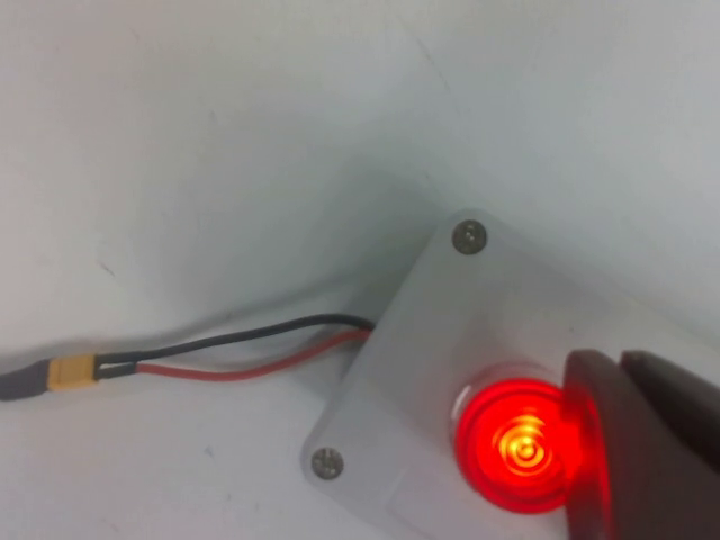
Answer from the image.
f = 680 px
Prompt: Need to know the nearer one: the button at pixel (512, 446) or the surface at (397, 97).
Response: The button at pixel (512, 446).

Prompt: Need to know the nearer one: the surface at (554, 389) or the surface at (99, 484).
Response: The surface at (554, 389).

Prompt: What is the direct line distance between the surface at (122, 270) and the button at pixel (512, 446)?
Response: Roughly 15.0 cm.

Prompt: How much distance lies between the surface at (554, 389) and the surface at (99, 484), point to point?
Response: Roughly 16.5 cm.

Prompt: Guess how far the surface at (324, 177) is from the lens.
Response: Roughly 22.1 cm.

